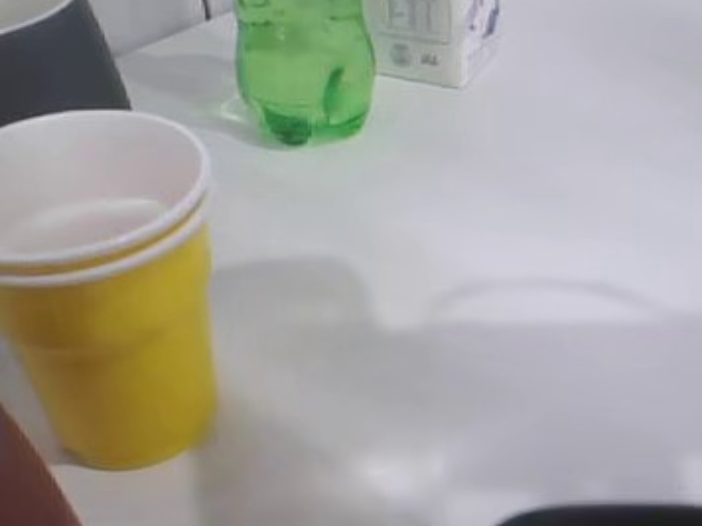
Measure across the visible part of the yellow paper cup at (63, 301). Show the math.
True size ≈ 9.5 cm
Edge pixels: (59, 113), (68, 452)
Size in the image = sqrt((68 - 59)^2 + (452 - 113)^2) = 339 px
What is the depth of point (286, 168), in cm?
41.3
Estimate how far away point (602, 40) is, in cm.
50.3
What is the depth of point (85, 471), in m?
0.282
